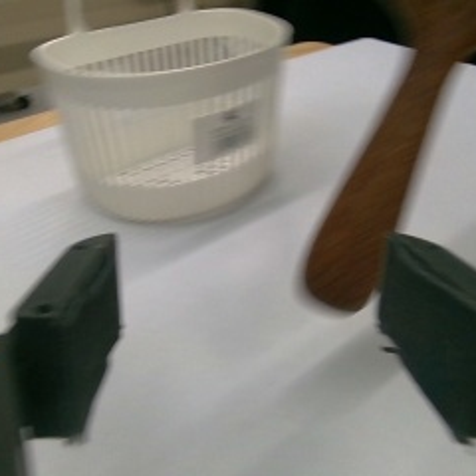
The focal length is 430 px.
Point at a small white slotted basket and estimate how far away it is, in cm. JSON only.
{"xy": [161, 84], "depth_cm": 22.5}
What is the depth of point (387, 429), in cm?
17.4
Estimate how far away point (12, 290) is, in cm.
24.7
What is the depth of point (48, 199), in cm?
31.9
